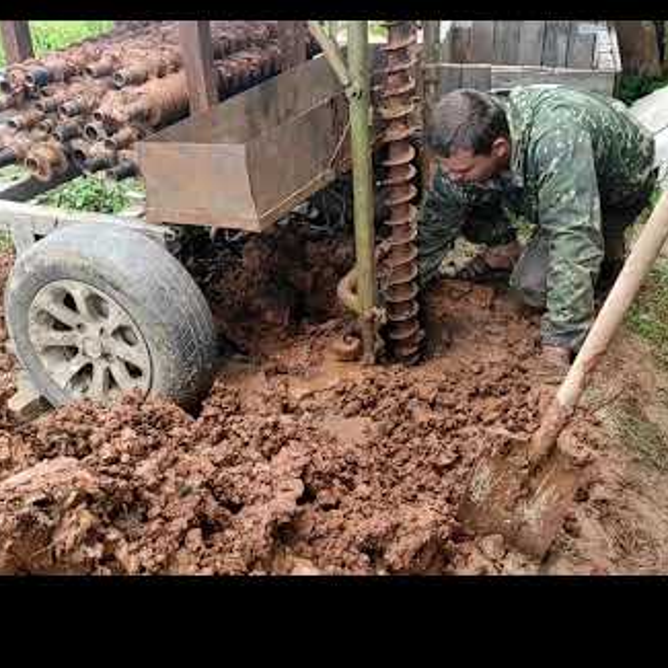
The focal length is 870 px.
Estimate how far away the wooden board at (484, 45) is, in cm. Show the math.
Edges: (483, 21), (483, 63)
True size ≈ 34.9 cm
Size in the image = 63 − 21 = 42 px
Distance = focal length × true size / size in the image = 870 × 34.9 / 42 = 722.9 cm
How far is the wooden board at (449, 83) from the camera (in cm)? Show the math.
Edges: (441, 64), (441, 96)
True size ≈ 21.4 cm
Size in the image = 96 − 64 = 32 px
Distance = focal length × true size / size in the image = 870 × 21.4 / 32 = 581.8 cm
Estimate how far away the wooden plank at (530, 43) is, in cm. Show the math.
Edges: (533, 20), (529, 65)
True size ≈ 37.2 cm
Size in the image = √((533 − 529)² + (65 − 20)²) = 45 px
Distance = focal length × true size / size in the image = 870 × 37.2 / 45 = 719.2 cm
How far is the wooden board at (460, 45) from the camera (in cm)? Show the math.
Edges: (459, 21), (457, 62)
True size ≈ 32.9 cm
Size in the image = √((459 − 457)² + (62 − 21)²) = 41 px
Distance = focal length × true size / size in the image = 870 × 32.9 / 41 = 698.1 cm
